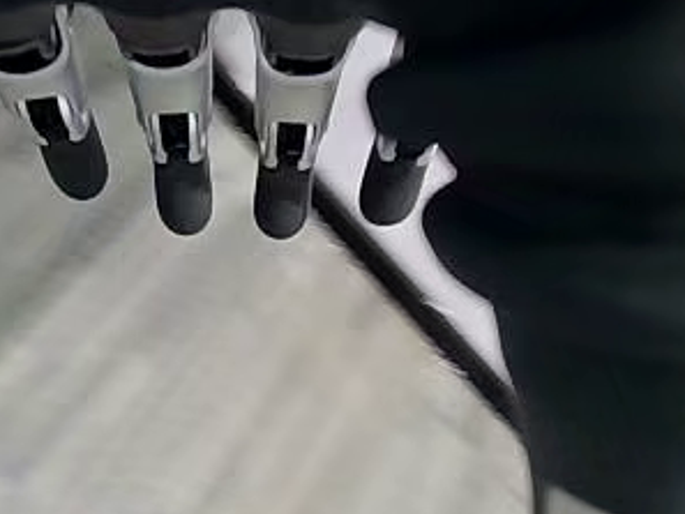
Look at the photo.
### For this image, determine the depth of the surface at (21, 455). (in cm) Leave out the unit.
54.6

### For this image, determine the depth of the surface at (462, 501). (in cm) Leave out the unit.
88.2

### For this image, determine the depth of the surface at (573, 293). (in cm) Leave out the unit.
6.8

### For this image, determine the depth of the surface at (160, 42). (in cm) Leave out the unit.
12.8

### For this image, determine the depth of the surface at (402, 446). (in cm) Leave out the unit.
83.8

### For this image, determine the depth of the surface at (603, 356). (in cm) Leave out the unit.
7.2

